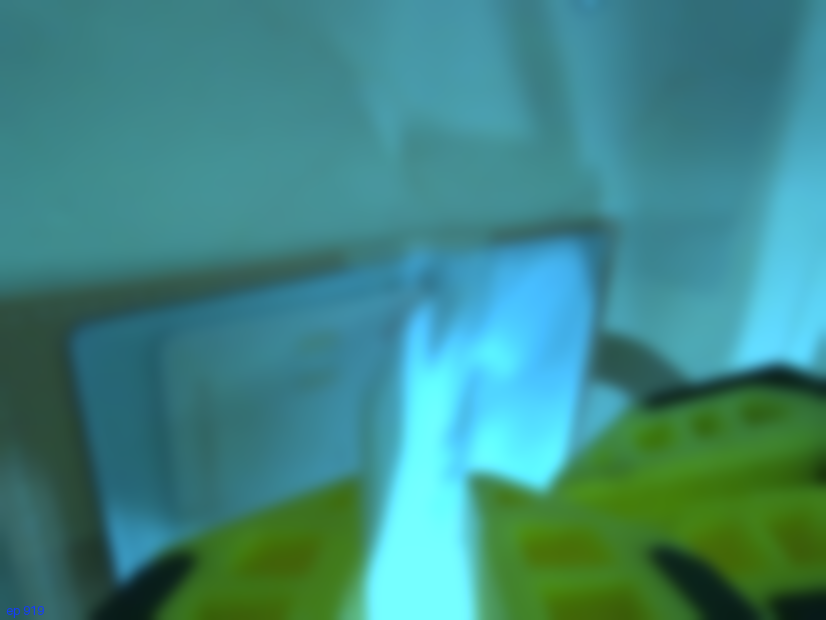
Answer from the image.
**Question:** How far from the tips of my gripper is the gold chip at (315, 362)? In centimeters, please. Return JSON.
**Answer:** {"answer_cm": 3.3}

